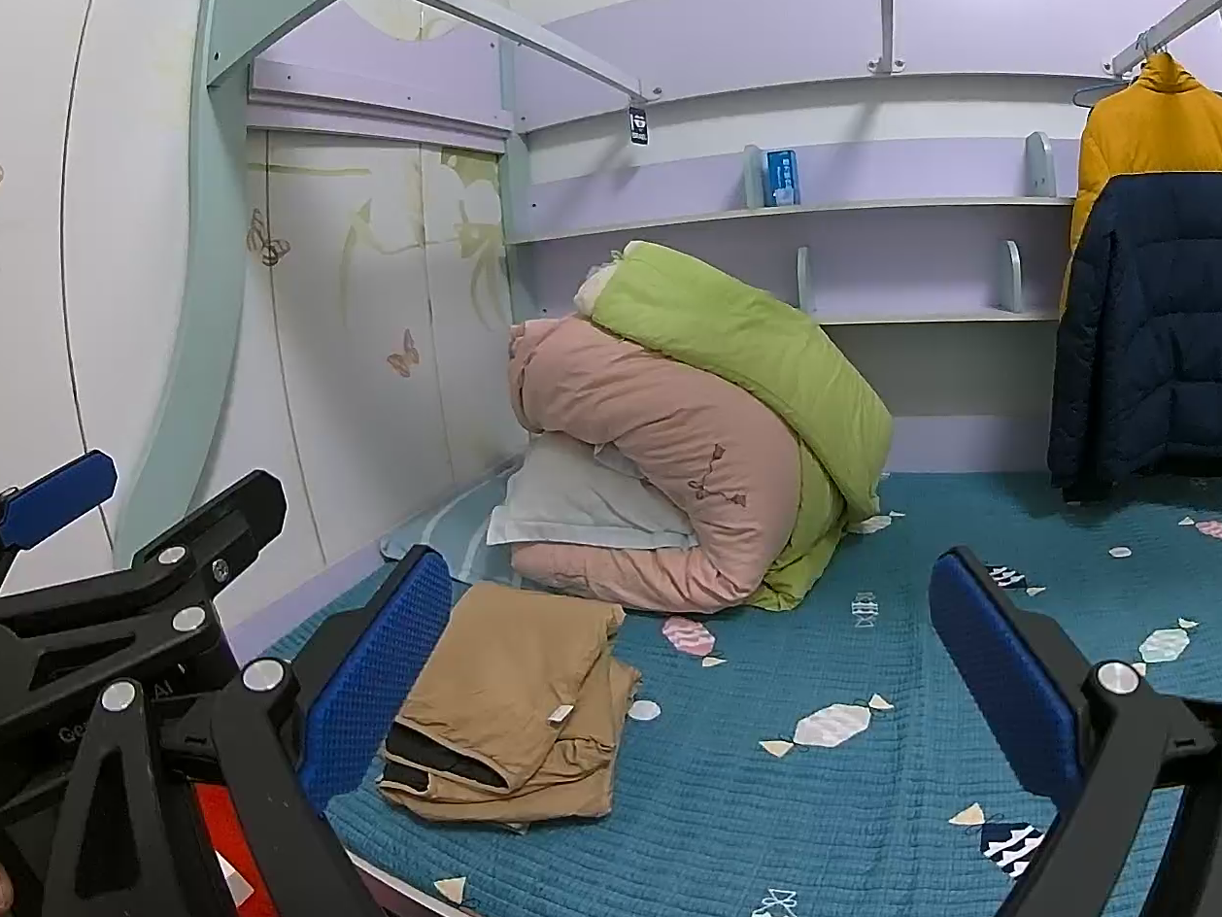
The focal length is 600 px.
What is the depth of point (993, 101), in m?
1.10
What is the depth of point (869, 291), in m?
1.25
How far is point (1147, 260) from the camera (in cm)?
77.9
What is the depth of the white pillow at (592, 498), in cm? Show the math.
Physical size ≈ 15.8 cm
Endpoints: (591, 545), (594, 450)
Size in the image = √((594 − 591)² + (545 − 450)²) = 95 px
Depth = focal length × physical size ÷ size in the image = 600 × 15.8 ÷ 95 = 99.8 cm
